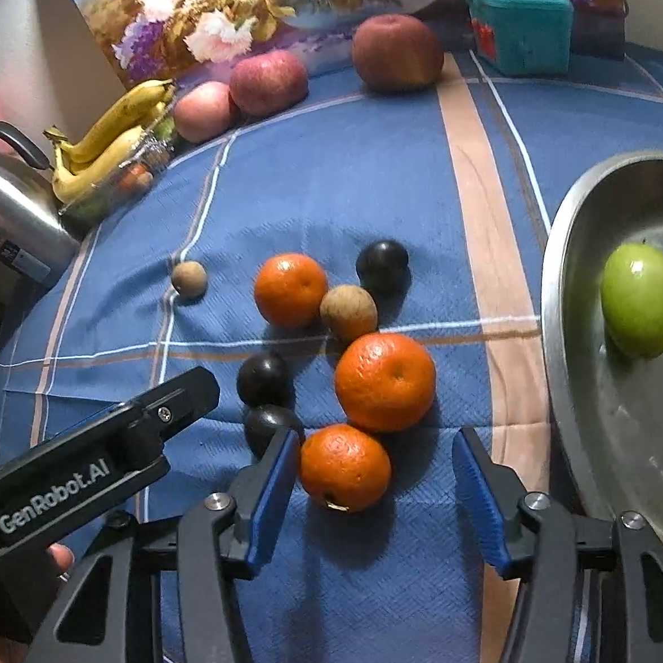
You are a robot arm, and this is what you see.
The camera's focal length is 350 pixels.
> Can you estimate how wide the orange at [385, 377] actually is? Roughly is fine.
4 cm.
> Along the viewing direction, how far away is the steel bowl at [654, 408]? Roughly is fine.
12 cm.
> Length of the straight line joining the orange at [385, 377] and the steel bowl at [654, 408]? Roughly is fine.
12 cm.
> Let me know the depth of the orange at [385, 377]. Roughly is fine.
12 cm.
